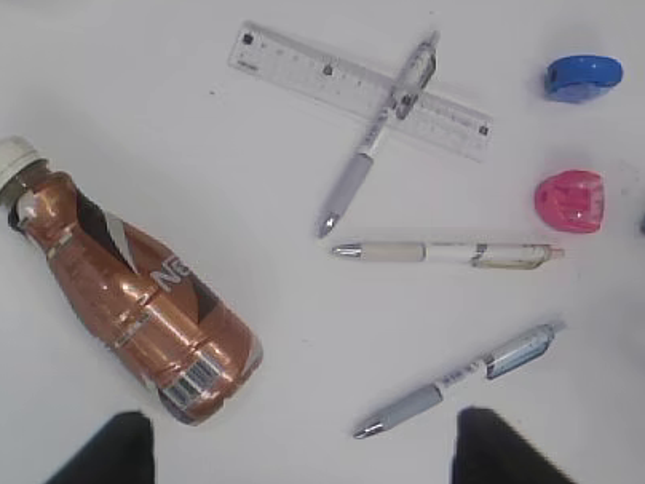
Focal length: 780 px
Operator: Work out how far the point at (222, 93) is from the camera's viewpoint.
A) 53.8 inches
B) 10.1 inches
C) 17.7 inches
D) 30.8 inches
Robot: C) 17.7 inches
Operator: For this image, determine the depth of the point at (455, 165).
A) 19.0 inches
B) 91.2 inches
C) 32.1 inches
D) 54.1 inches
Robot: A) 19.0 inches
Operator: From where this photo was taken, how far away is the point at (112, 139)?
A) 16.8 inches
B) 33.9 inches
Robot: A) 16.8 inches
Operator: Work out how far the point at (297, 218) is from the point at (562, 87).
A) 3.7 inches
B) 1.9 inches
C) 7.2 inches
D) 14.0 inches
Robot: C) 7.2 inches
Operator: Checking: how far is the point at (112, 139) from the point at (179, 45)?
A) 4.7 inches
B) 14.5 inches
C) 8.2 inches
D) 2.6 inches
Robot: D) 2.6 inches
Operator: I'd like the distance from the camera to the point at (179, 45).
A) 17.5 inches
B) 26.4 inches
Robot: A) 17.5 inches
Operator: camera to the point at (265, 45) distance pls
A) 18.1 inches
B) 39.4 inches
Robot: A) 18.1 inches
Operator: Give me the range from the camera to the point at (297, 218).
A) 9.3 inches
B) 4.9 inches
C) 17.7 inches
D) 33.9 inches
Robot: C) 17.7 inches
